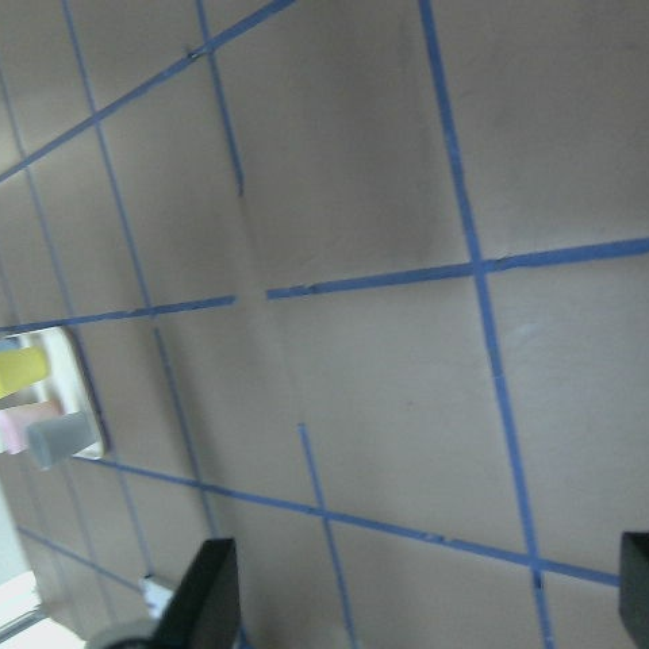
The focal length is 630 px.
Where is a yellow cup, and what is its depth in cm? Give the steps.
Position in the image: (11, 371)
Opposite edges: (9, 351), (21, 388)
Size in the image = sqrt((21 - 9)^2 + (388 - 351)^2) = 39 px
Actual size: about 6.4 cm
Distance from the camera = focal length * actual size / size in the image = 630 * 6.4 / 39 = 103.4 cm
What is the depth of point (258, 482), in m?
0.726
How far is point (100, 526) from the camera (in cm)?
110.8
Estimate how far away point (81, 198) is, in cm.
82.7
